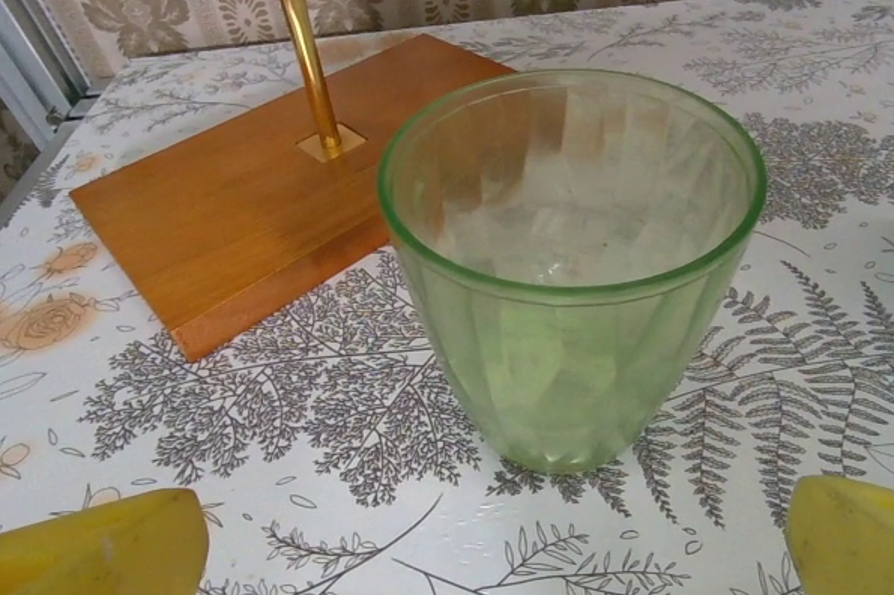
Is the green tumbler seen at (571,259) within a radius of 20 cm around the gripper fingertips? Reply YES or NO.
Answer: YES.
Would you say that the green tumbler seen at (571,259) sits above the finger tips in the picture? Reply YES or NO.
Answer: YES.
